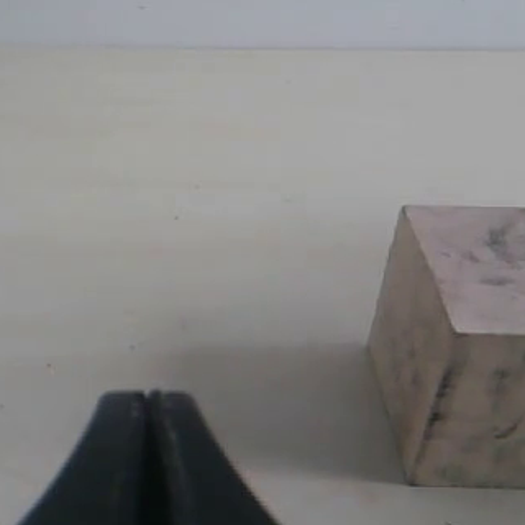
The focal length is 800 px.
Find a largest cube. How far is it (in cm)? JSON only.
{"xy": [519, 346], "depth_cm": 26.3}
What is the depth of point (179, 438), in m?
0.100
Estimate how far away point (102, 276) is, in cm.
42.0
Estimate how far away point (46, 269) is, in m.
0.425
